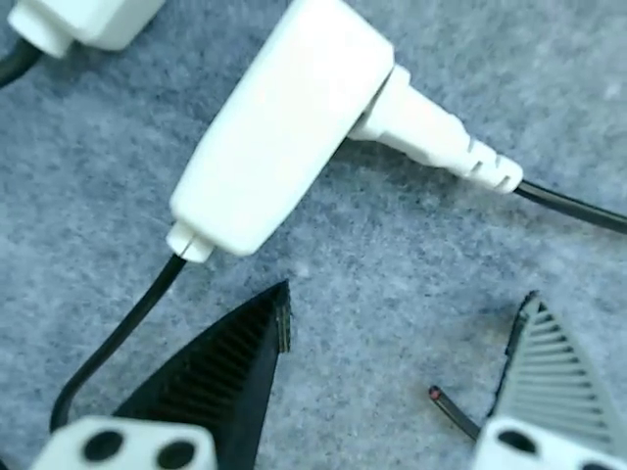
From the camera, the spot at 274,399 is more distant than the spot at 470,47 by 3 cm.
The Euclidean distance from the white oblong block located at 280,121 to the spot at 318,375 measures 8 cm.
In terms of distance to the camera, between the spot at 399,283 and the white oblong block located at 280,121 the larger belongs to the spot at 399,283.
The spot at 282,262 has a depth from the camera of 12 cm.
